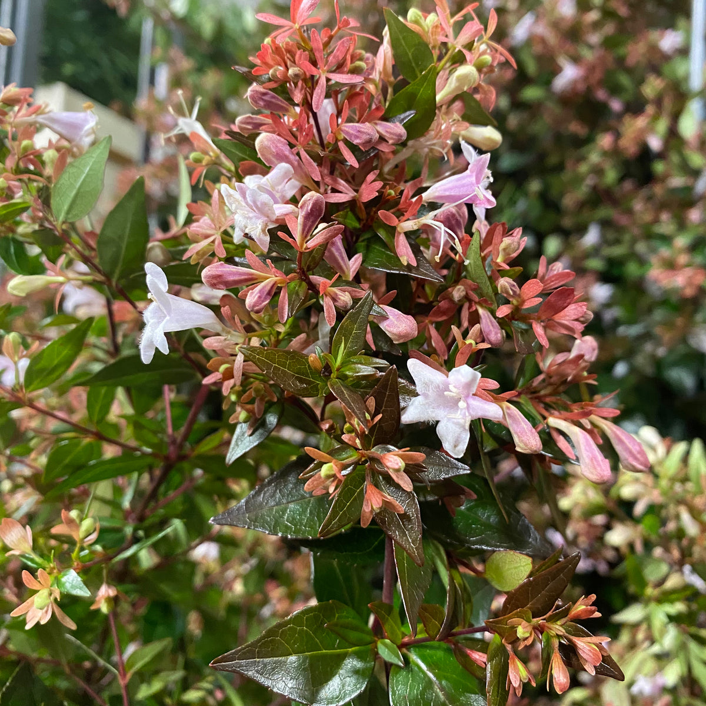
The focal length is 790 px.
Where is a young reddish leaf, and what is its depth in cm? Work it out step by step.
Location: (279, 505)
Endpoints: (212, 518), (327, 498)
Size in the image = √((327 − 212)² + (518 − 498)²) = 117 px
True size ≈ 2.4 cm
Depth = focal length × true size / size in the image = 790 × 2.4 / 117 = 16.2 cm
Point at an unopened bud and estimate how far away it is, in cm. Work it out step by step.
Location: (31, 283)
Endpoints: (7, 288), (65, 278)
Size in the image = √((65 − 7)² + (288 − 278)²) = 59 px
True size ≈ 1.4 cm
Depth = focal length × true size / size in the image = 790 × 1.4 / 59 = 18.7 cm
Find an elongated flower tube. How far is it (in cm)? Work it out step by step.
Location: (169, 315)
Endpoints: (153, 262), (168, 352)
Size in the image = √((168 − 153)² + (352 − 262)²) = 91 px
True size ≈ 1.8 cm
Depth = focal length × true size / size in the image = 790 × 1.8 / 91 = 15.6 cm
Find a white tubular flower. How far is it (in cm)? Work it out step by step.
Location: (448, 403)
Endpoints: (407, 363), (469, 424)
Size in the image = √((469 − 407)² + (424 − 363)²) = 87 px
True size ≈ 1.6 cm
Depth = focal length × true size / size in the image = 790 × 1.6 / 87 = 14.5 cm
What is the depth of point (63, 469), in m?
0.21
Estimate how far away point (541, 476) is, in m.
0.18
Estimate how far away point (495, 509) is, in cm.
17.3
